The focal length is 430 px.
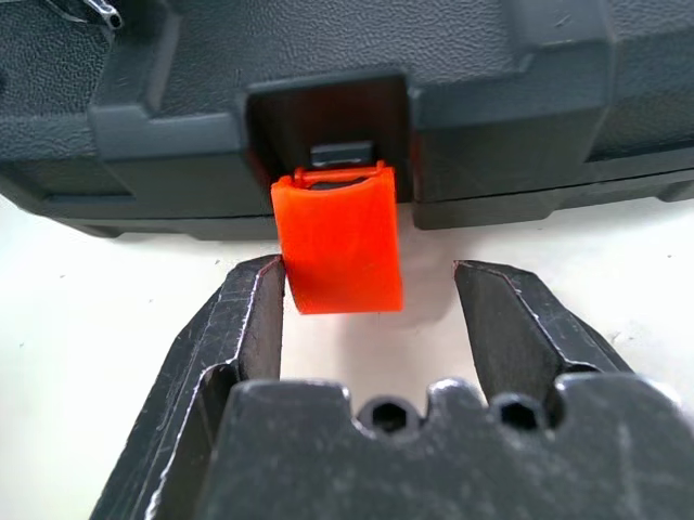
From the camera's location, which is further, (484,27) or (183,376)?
(484,27)

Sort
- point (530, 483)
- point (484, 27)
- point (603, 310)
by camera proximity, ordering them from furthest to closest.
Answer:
point (603, 310), point (484, 27), point (530, 483)

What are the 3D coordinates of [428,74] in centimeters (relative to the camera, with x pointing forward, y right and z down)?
(8.4, 1.7, -3.6)

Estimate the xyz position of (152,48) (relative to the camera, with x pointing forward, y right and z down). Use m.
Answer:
(0.100, -0.044, -0.050)

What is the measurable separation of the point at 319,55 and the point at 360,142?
21mm

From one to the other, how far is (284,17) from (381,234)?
0.054m

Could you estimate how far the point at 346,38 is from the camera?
0.091 m

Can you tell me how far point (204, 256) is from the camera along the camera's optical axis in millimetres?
154

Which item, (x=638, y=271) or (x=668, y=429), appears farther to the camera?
(x=638, y=271)

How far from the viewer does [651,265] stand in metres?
0.122

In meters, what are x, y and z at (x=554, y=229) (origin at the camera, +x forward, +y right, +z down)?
(0.131, 0.066, -0.009)

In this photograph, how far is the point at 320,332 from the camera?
0.132 meters

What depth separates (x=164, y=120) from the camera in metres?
0.093

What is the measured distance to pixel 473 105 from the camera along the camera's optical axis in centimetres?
8.2

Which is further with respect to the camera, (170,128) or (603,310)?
(603,310)

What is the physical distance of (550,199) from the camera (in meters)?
0.112

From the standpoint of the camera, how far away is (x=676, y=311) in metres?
0.116

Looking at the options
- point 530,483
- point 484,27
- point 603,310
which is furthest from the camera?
point 603,310

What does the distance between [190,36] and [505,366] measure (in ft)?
0.330

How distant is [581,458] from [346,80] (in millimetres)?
75

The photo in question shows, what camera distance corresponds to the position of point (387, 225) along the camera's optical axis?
0.309 feet

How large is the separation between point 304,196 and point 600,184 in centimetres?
7.4

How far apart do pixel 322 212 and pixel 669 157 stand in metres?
0.080
